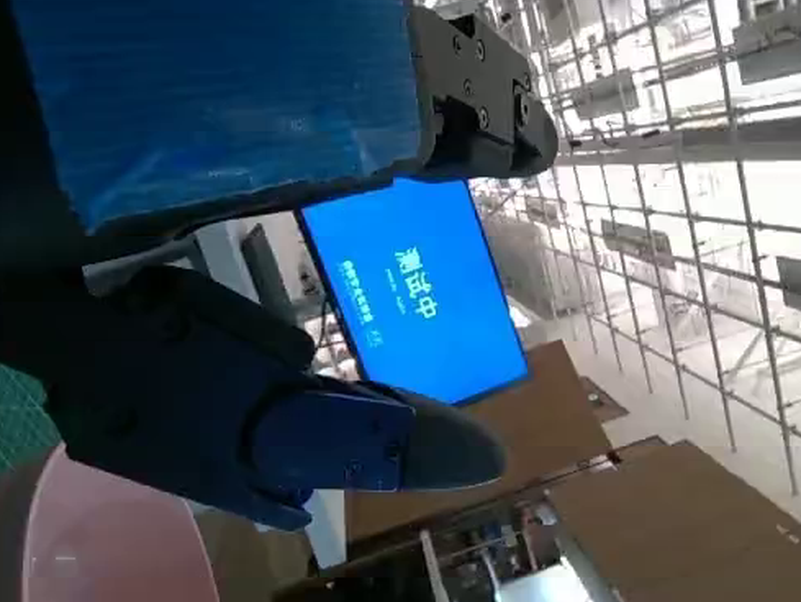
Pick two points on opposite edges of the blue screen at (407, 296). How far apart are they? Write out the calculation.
Physical size ≈ 33.3 cm
Opposite edges: (339, 321), (494, 266)
Size in pixels = sqrt((494 - 339)^2 + (321 - 266)^2) = 164 px
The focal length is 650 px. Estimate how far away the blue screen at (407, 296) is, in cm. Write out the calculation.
Distance from the camera = focal length * physical size / size in pixels = 650 * 33.3 / 164 = 132.0 cm
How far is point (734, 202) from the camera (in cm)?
353.2
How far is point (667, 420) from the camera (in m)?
4.24
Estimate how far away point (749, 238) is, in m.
3.40
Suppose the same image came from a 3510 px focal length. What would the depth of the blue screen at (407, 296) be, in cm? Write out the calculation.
Distance from the camera = focal length * physical size / size in pixels = 3510 * 33.3 / 164 = 712.7 cm
